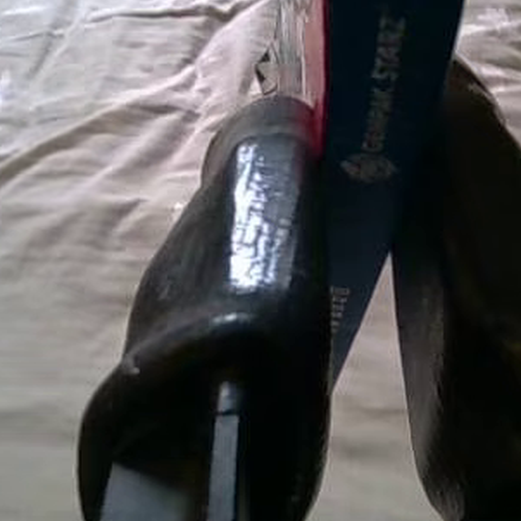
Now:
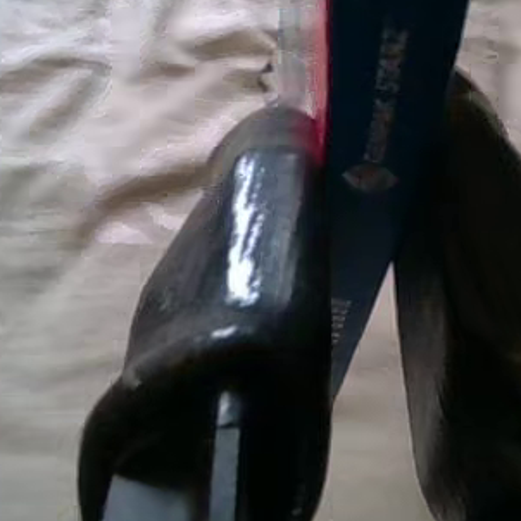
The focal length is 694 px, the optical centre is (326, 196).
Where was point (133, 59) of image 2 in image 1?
[218, 109]
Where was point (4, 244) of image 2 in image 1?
[97, 271]
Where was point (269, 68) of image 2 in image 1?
hidden
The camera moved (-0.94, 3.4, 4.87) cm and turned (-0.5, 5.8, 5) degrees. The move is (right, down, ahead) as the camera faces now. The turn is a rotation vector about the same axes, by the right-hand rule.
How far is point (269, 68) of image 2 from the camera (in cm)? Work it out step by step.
In image 1: hidden, so can't triangulate
Depth ~ 46.0 cm
